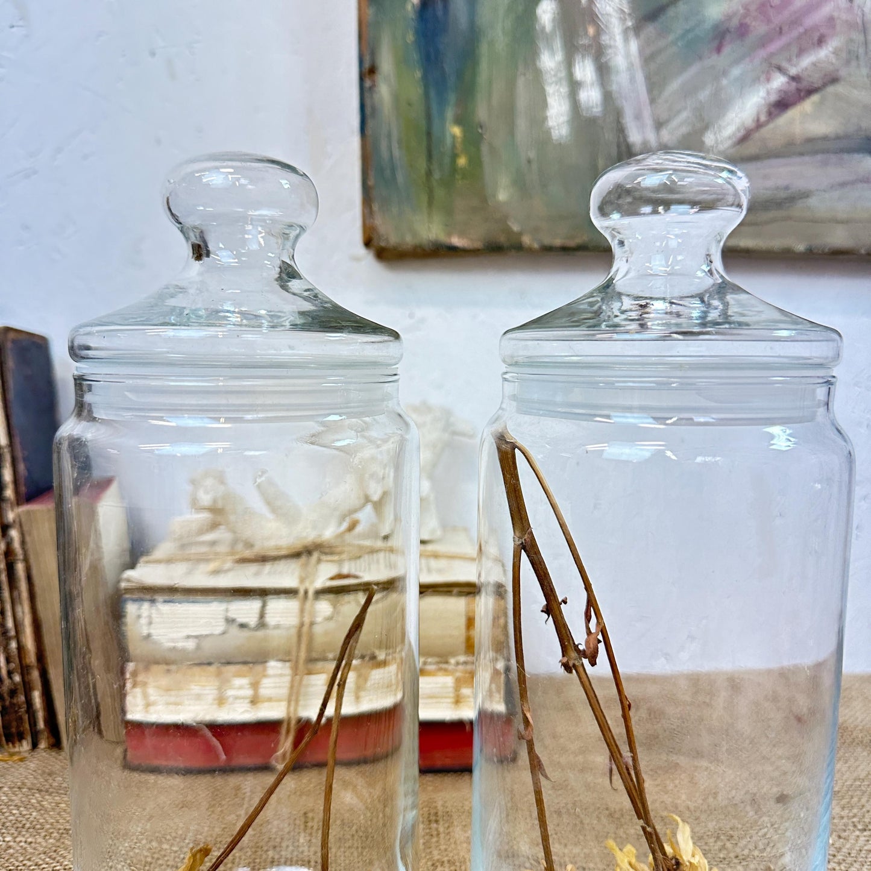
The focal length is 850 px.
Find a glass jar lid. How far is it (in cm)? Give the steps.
Pixel: (671, 285)
Edge pixels: (511, 329), (838, 334)
Size in pixels = sqrt((838 - 511)^2 + (334 - 329)^2) = 327 px
Physical size ≈ 10.5 cm
Depth = focal length * physical size / size in pixels = 850 * 10.5 / 327 = 27.3 cm
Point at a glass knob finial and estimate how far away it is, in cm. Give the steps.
Pixel: (669, 193)
Edge pixels: (589, 199), (748, 188)
Size in pixels = sqrt((748 - 589)^2 + (199 - 188)^2) = 159 px
Physical size ≈ 5.1 cm
Depth = focal length * physical size / size in pixels = 850 * 5.1 / 159 = 27.3 cm
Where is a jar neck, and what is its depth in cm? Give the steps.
Pixel: (669, 399)
Edge pixels: (503, 396), (832, 399)
Size in pixels = sqrt((832 - 503)^2 + (399 - 396)^2) = 329 px
Physical size ≈ 10.7 cm
Depth = focal length * physical size / size in pixels = 850 * 10.7 / 329 = 27.6 cm
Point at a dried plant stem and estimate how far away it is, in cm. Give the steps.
Pixel: (603, 632)
Edge pixels: (509, 436), (662, 855)
Size in pixels = sqrt((662 - 509)^2 + (855 - 436)^2) = 446 px
Physical size ≈ 14.9 cm
Depth = focal length * physical size / size in pixels = 850 * 14.9 / 446 = 28.4 cm
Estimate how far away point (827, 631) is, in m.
0.291
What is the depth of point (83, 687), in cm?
29.5
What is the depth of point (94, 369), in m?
0.274
